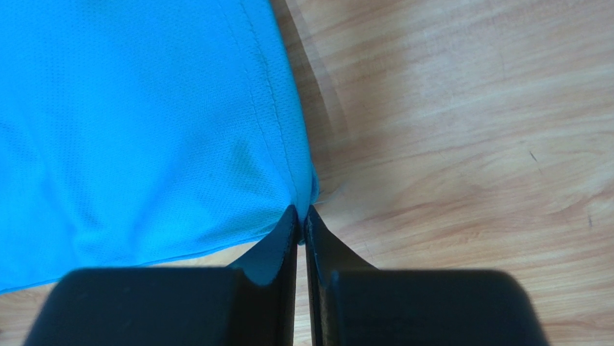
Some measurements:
So how far away from us is the point at (81, 174) in this picture?
a) 76.9 centimetres
b) 15.9 centimetres
c) 35.0 centimetres
Answer: b)
Report the depth value at the point at (519, 102).
a) 17.3 centimetres
b) 11.0 centimetres
c) 27.3 centimetres
Answer: b)
Is the point at (415, 226) nearer to the camera than the point at (292, 81), or the other way round?
a) the point at (415, 226)
b) the point at (292, 81)
Answer: b)
What depth would a depth sensor at the camera report for the point at (537, 139)?
a) 6.3 centimetres
b) 21.0 centimetres
c) 11.5 centimetres
d) 3.5 centimetres
Answer: c)
Which is closer: the point at (520, 34), the point at (213, 235)?
a) the point at (213, 235)
b) the point at (520, 34)
Answer: b)
I need the actual distance from the point at (519, 102) to the point at (537, 139), not the on-screen one. (Unit: cm)
Answer: 1.7 centimetres
Tell me the distance between the point at (213, 235) and the point at (520, 34).
a) 15.3 centimetres
b) 8.2 centimetres
c) 28.4 centimetres
d) 4.4 centimetres
Answer: a)
